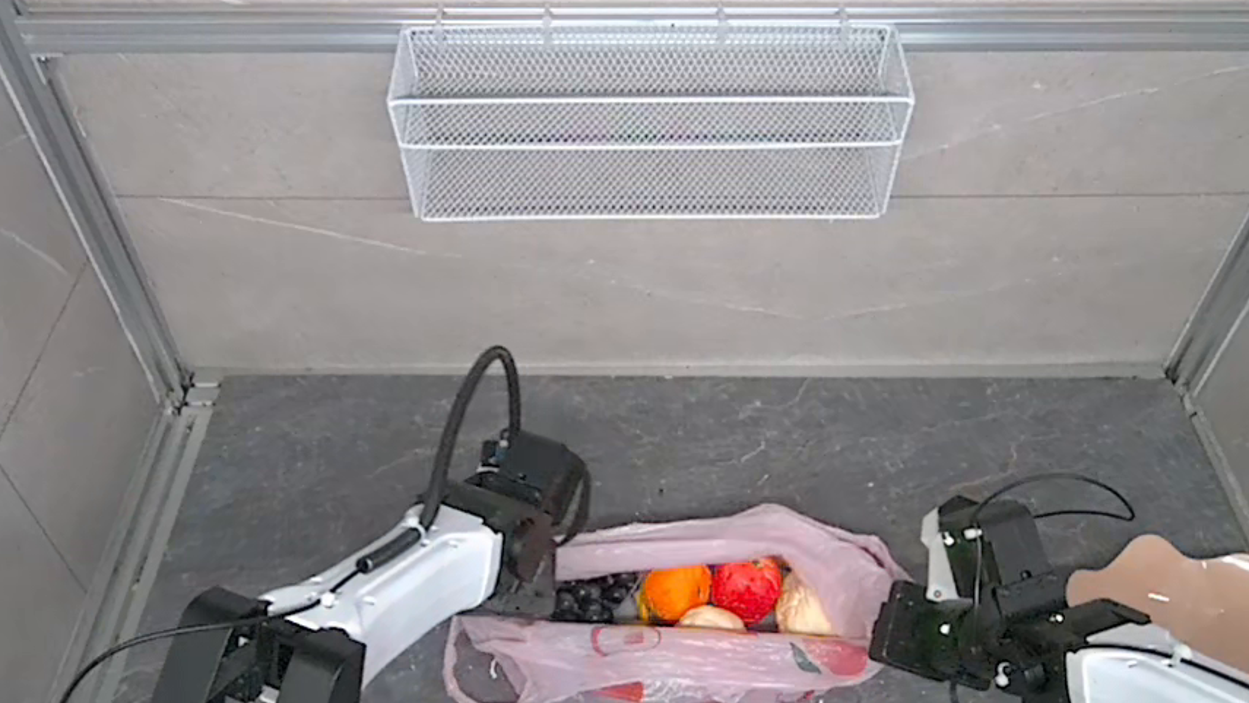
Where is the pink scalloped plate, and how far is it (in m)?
(1233, 605), 0.994 m
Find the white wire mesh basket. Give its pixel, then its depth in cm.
(463, 151), 100.7 cm
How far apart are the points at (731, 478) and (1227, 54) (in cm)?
61.1
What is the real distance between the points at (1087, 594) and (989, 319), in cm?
36.8
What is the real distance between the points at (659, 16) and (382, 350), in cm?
52.6
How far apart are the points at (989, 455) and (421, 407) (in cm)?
63.2
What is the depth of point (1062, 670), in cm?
65.3
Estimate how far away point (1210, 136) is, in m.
1.040
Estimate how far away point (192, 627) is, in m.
0.527
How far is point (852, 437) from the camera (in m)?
1.176
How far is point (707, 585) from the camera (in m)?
1.001
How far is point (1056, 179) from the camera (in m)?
1.076
